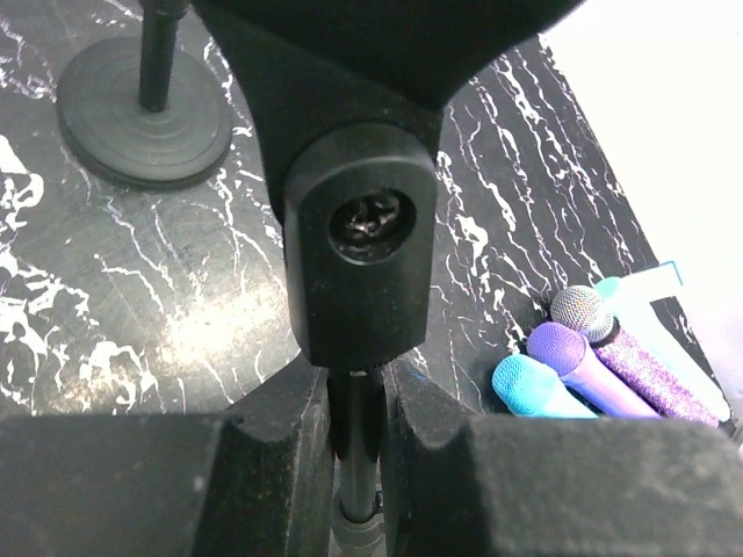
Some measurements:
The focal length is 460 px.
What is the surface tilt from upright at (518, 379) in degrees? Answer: 43°
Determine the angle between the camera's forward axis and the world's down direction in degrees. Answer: 31°
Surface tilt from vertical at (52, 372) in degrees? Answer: 90°
